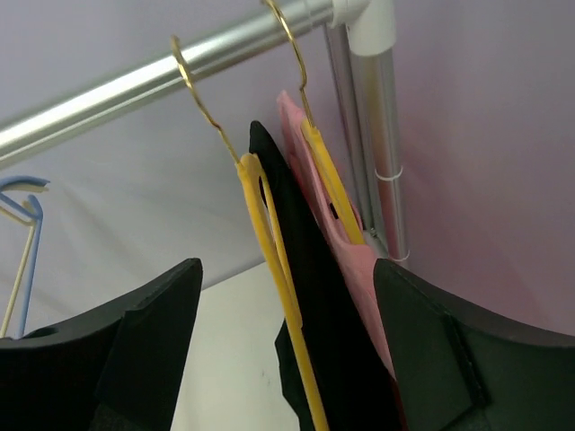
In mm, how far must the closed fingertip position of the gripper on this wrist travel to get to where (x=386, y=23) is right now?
135

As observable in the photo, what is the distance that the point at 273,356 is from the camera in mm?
606

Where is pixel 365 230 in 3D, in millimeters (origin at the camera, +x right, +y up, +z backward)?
(146, -21, -695)

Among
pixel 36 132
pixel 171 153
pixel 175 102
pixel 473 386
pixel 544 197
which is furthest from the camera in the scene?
pixel 171 153

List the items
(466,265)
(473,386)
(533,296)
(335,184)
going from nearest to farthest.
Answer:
(473,386) → (335,184) → (533,296) → (466,265)

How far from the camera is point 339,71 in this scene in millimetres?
443

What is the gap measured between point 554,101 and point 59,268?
2.108ft

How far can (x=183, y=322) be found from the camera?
4.79 inches

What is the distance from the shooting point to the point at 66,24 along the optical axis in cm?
32.9

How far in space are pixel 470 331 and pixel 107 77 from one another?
6.98 inches

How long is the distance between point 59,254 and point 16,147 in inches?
17.17

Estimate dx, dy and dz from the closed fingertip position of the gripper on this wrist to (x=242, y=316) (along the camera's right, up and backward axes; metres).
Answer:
(-0.091, -0.164, -0.515)

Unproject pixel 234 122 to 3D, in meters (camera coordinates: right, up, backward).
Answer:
(-0.076, 0.128, -0.466)

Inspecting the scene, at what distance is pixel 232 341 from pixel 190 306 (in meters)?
0.550

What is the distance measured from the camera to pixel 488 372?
6.3cm

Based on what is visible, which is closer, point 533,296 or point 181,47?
point 181,47

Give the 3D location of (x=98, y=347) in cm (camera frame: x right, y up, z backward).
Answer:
(-3.8, -2.5, -6.9)

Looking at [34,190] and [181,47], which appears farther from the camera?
[34,190]

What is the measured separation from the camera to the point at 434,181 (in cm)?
37.6

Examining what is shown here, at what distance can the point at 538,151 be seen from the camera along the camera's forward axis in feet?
0.748

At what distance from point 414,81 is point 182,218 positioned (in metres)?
0.396

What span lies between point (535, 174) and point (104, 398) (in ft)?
0.897

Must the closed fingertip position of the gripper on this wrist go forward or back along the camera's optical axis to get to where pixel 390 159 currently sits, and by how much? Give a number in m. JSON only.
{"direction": "forward", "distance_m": 0.119}

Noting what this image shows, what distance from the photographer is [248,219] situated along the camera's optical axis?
61.8 cm

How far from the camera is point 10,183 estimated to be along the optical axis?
1.214 ft

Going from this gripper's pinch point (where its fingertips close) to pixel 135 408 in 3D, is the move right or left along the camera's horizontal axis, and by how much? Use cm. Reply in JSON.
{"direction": "left", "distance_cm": 3.6}

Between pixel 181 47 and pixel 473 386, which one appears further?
pixel 181 47
